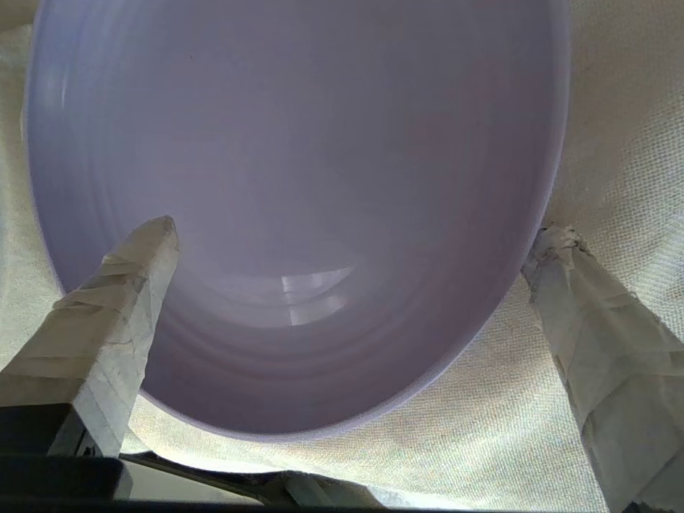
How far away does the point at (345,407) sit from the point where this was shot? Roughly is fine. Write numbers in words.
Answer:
one hundred thirty-nine millimetres
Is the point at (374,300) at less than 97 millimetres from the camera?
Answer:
no
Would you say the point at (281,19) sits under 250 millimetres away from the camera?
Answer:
yes
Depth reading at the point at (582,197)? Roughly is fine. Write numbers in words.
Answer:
one hundred seventeen millimetres
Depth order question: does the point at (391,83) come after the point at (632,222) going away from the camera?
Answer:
yes
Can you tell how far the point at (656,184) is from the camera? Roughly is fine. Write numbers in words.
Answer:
one hundred nine millimetres
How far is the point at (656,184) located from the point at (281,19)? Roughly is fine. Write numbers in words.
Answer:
one hundred seventeen millimetres
